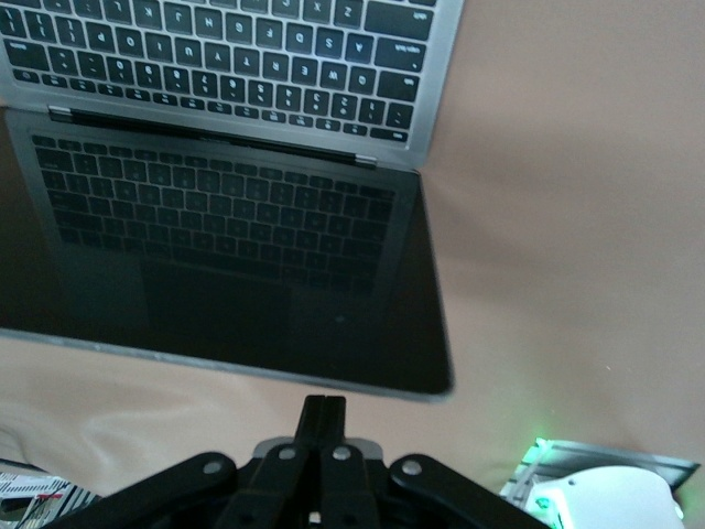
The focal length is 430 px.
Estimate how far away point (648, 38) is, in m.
0.262
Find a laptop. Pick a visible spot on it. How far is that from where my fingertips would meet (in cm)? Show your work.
Where the fingertips would meet: at (327, 421), depth ≈ 16.4 cm
Laptop: at (218, 153), depth ≈ 29.0 cm
Forward = object depth - fingertip depth = 29.0 - 16.4 = 12.6 cm
Right of the fingertips ≈ -8.2 cm
Down from the fingertips ≈ -13.6 cm
Distance = √(forward² + right² + down²) = √(12.6² + (-8.2)² + (-13.6)²) = 20.3 cm
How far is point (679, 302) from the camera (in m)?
0.369
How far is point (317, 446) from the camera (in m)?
0.124
